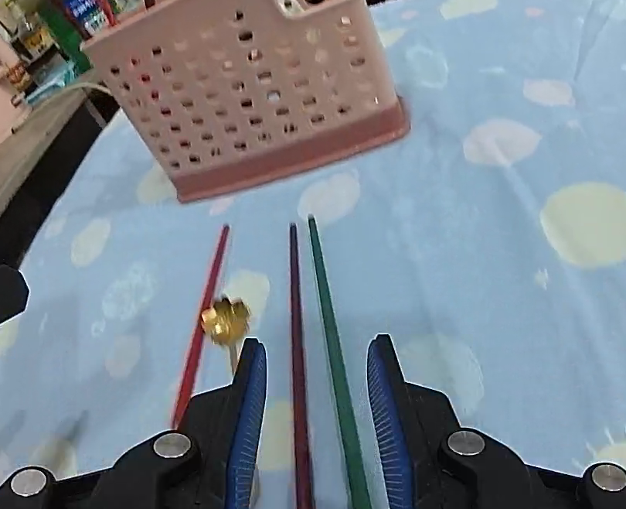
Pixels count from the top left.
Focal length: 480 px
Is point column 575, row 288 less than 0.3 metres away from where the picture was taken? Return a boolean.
true
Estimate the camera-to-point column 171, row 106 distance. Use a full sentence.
The depth of point column 171, row 106 is 0.301 metres.
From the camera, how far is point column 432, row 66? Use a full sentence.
Along the camera's viewing axis, point column 432, row 66 is 0.357 metres out.
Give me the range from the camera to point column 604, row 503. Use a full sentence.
The z-distance from the camera to point column 604, row 503 is 0.059 metres.
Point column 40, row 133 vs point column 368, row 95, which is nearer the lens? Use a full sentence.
The nearer to the camera, of point column 40, row 133 and point column 368, row 95, is point column 368, row 95.
